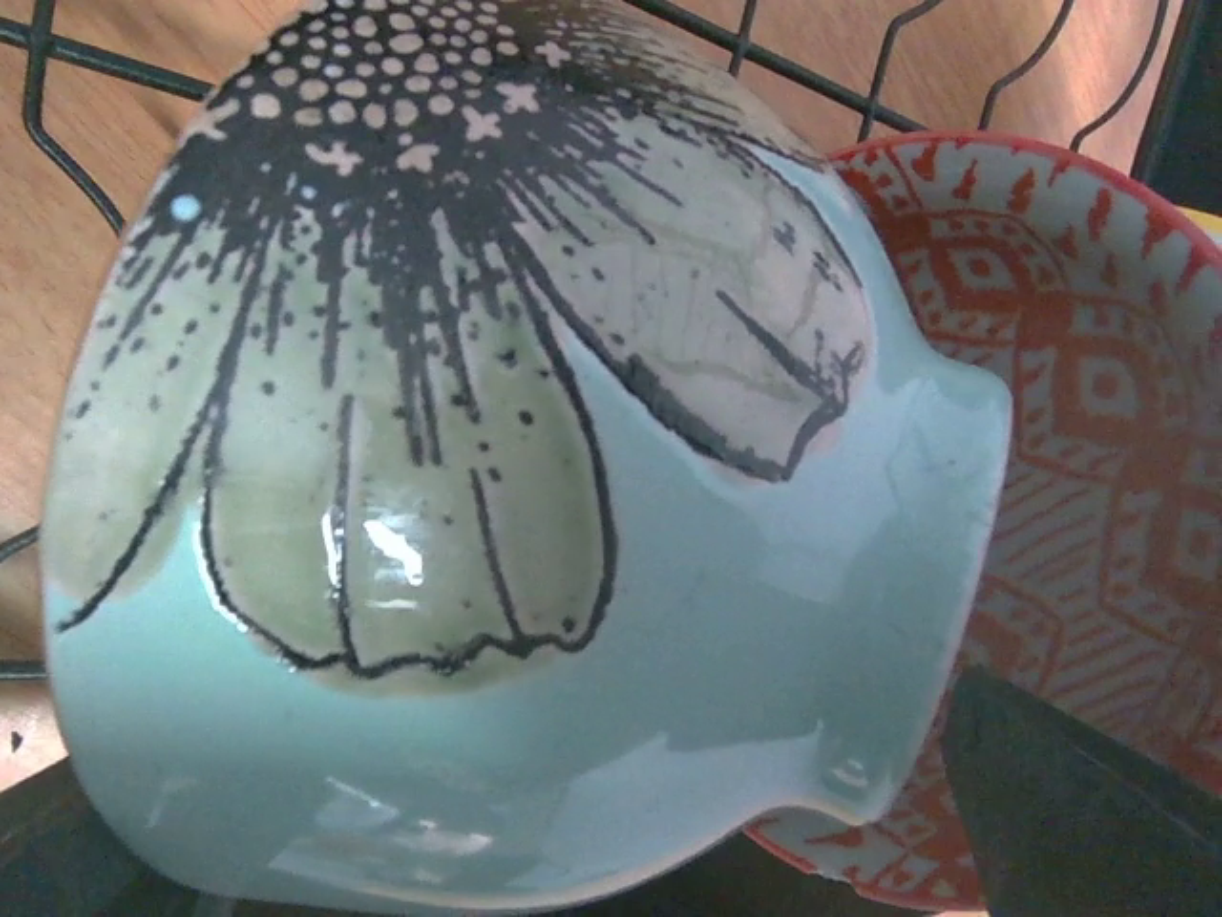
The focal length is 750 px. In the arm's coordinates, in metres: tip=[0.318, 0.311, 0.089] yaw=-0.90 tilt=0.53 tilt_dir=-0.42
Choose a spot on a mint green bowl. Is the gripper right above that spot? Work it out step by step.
Mint green bowl: pixel (497, 574)
Where the gripper would land: (610, 719)
Gap right in the picture ≈ -0.022 m
Gap up in the picture ≈ 0.032 m
Picture right, in the arm's axes = (cos(yaw), sin(yaw)) = (cos(-0.90), sin(-0.90)) = (0.622, -0.783)
Picture up, in the arm's axes = (-sin(yaw), cos(yaw)) = (0.783, 0.622)
Move = gap right × picture right + gap up × picture up = -0.022 × (0.622, -0.783) + 0.032 × (0.783, 0.622) = (0.011, 0.037) m
Goal = tip + move = (0.318, 0.311) + (0.011, 0.037) = (0.329, 0.348) m
Length of the move = √(0.011² + 0.037²) = 0.039 m
Lined up (within 0.02 m)? 0.039 ≥ 0.02, so no
